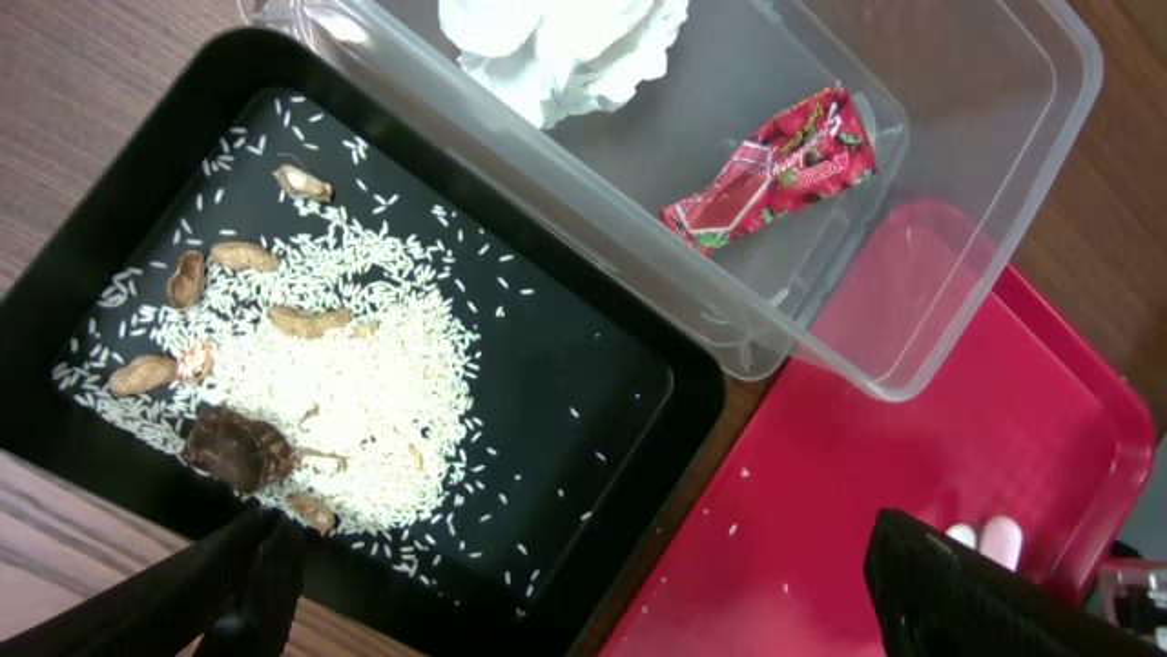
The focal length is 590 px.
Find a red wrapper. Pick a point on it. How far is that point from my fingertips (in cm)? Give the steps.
Where the fingertips would meet: pixel (578, 540), depth ≈ 9.5 cm
Red wrapper: pixel (805, 157), depth ≈ 31.9 cm
Forward = object depth - fingertip depth = 31.9 - 9.5 = 22.4 cm
Right of the fingertips ≈ 12.0 cm
Down from the fingertips ≈ -12.7 cm
Straight-line distance = √(forward² + right² + down²) = √(22.4² + 12.0² + (-12.7)²) = 28.4 cm
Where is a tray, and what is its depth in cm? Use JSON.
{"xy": [597, 384], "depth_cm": 31.5}
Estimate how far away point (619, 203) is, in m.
0.209
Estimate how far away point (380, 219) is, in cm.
27.8
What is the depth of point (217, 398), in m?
0.264
